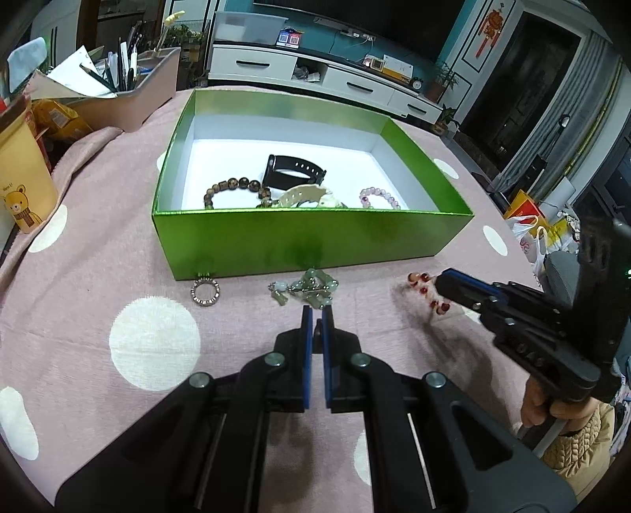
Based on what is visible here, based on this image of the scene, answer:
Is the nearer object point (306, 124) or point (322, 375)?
point (322, 375)

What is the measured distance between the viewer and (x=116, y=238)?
0.525 feet

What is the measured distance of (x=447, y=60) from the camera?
1.564 m

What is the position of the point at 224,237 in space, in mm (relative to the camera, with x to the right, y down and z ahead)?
(-54, -8, 137)

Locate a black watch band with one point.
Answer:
(294,176)

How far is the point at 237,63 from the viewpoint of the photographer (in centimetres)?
123.6

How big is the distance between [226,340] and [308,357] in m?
0.091

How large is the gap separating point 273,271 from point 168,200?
0.097 metres

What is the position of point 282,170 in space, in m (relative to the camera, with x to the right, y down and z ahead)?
(-0.038, -0.093, 0.270)

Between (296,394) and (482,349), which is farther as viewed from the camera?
(482,349)

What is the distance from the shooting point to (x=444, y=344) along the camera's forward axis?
0.197 m

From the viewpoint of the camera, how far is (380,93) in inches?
64.08

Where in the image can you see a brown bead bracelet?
(233, 188)

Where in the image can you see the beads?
(428, 290)

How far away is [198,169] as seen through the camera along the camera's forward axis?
0.233m

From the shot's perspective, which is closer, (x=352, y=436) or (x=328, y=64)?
(x=352, y=436)

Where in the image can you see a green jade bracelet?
[312, 290]

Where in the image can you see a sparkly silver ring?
[205, 292]

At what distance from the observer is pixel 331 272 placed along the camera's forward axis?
21.0cm

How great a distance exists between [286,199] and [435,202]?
0.175 meters

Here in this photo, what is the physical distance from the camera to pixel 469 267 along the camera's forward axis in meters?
0.279

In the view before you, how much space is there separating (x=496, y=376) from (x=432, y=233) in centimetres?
18.6

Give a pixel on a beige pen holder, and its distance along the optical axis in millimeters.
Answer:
(134, 99), 214 millimeters
